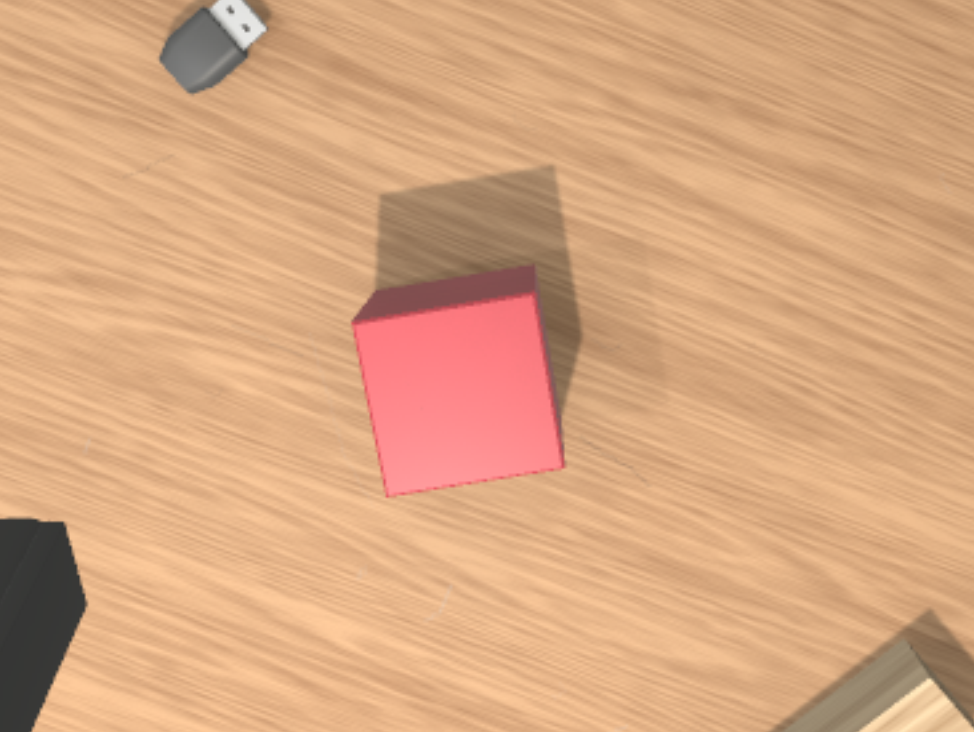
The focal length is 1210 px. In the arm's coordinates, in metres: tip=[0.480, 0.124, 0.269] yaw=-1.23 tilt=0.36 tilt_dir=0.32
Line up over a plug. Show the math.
Plug: at (211, 43)
Where the gripper would land: (540, 242)
Error right in the image: about -0.088 m
Error up in the image: about 0.057 m
Image right, in the arm's axes = (cos(yaw), sin(yaw)) = (cos(-1.23), sin(-1.23)) = (0.334, -0.942)
Image up, in the arm's axes = (-sin(yaw), cos(yaw)) = (0.942, 0.334)
Move = error right * image right + error up * image up = -0.088 * (0.334, -0.942) + 0.057 * (0.942, 0.334) = (0.024, 0.102) m
Goal = tip + move = (0.480, 0.124) + (0.024, 0.102) = (0.504, 0.226) m
Distance to move = sqrt(0.024^2 + 0.102^2) = 0.105 m
Already lined up (within 0.02 m)? 0.105 >= 0.02, so no
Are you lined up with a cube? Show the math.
Cube: at (459, 381)
Where the gripper would land: (540, 242)
Error right in the image: about -0.021 m
Error up in the image: about -0.029 m
Image right, in the arm's axes = (cos(yaw), sin(yaw)) = (cos(-1.23), sin(-1.23)) = (0.334, -0.942)
Image up, in the arm's axes = (-sin(yaw), cos(yaw)) = (0.942, 0.334)
Move = error right * image right + error up * image up = -0.021 * (0.334, -0.942) + (-0.029) * (0.942, 0.334) = (-0.034, 0.010) m
Goal = tip + move = (0.480, 0.124) + (-0.034, 0.010) = (0.446, 0.134) m
Distance to move = sqrt((-0.034)^2 + 0.010^2) = 0.035 m
Lined up (within 0.02 m)? 0.035 >= 0.02, so no
